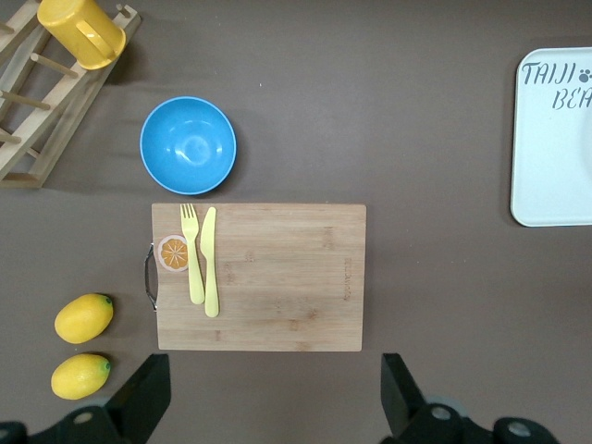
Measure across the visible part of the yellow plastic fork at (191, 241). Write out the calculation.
Actual size ~ 15.5 cm
Edge pixels: (188, 204), (197, 304)
Apparent size = sqrt((197 - 188)**2 + (304 - 204)**2) = 100 px
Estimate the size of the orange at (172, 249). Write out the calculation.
Actual size ~ 5.6 cm
Edge pixels: (172, 235), (172, 271)
Apparent size = 271 - 235 = 36 px
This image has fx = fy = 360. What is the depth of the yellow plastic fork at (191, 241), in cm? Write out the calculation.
Distance = focal length * actual size / apparent size = 360 * 15.5 / 100 = 55.8 cm
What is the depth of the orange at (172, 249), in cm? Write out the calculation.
Distance = focal length * actual size / apparent size = 360 * 5.6 / 36 = 56.0 cm
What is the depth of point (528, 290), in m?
0.577
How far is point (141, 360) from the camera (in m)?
0.589
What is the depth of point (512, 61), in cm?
53.4
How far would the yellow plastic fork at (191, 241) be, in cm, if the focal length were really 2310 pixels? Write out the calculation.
Distance = focal length * actual size / apparent size = 2310 * 15.5 / 100 = 358.1 cm
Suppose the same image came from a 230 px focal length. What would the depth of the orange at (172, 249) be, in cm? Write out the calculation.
Distance = focal length * actual size / apparent size = 230 * 5.6 / 36 = 35.8 cm
